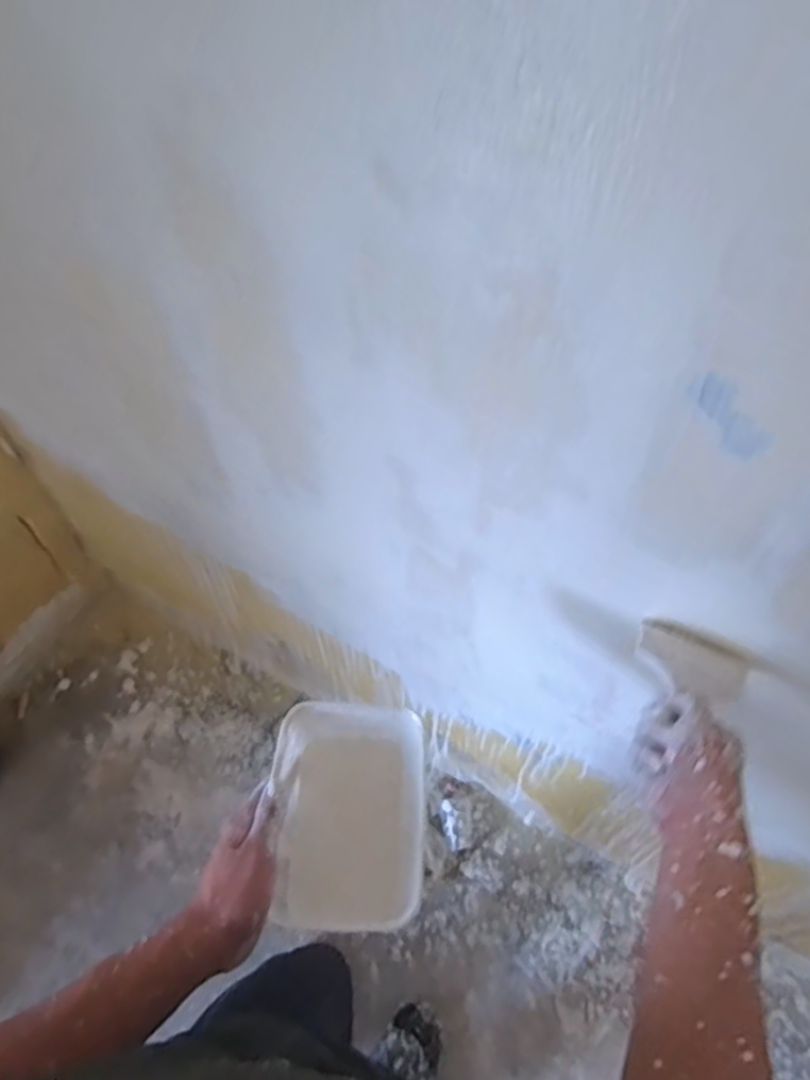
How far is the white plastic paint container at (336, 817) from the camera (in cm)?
57.2
